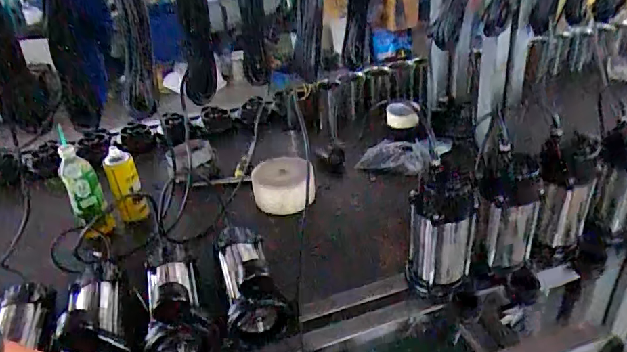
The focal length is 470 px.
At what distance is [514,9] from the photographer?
105.9 cm

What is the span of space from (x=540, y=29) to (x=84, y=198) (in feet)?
3.880

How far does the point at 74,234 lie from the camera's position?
98.2 centimetres

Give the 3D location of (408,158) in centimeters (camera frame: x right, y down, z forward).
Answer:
(25.0, -4.5, 123.4)

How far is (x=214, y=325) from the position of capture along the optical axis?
74.1cm

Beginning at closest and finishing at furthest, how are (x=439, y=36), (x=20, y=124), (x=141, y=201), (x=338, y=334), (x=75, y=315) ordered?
1. (x=75, y=315)
2. (x=338, y=334)
3. (x=20, y=124)
4. (x=141, y=201)
5. (x=439, y=36)

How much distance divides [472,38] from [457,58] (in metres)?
0.061

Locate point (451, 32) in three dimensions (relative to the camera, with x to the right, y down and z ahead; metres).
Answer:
(0.345, -0.356, 1.167)

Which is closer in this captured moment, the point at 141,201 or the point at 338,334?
the point at 338,334

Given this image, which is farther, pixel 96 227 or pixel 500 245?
pixel 96 227

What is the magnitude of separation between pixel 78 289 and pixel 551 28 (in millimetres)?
1245

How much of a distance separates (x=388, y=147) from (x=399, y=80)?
257mm

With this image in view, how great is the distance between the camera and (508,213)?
797mm

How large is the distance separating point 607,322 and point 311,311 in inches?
25.45

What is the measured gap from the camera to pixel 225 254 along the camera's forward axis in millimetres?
872

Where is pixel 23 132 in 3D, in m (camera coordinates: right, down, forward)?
(-0.566, -0.085, 0.916)

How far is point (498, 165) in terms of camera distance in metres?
0.795

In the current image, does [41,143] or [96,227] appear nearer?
[41,143]

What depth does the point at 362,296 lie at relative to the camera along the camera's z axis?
86.9cm

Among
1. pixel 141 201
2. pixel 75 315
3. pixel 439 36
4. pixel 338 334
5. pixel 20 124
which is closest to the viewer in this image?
pixel 75 315

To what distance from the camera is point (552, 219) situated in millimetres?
852

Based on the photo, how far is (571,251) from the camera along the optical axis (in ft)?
2.918

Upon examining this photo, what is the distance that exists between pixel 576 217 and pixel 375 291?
40.0 cm
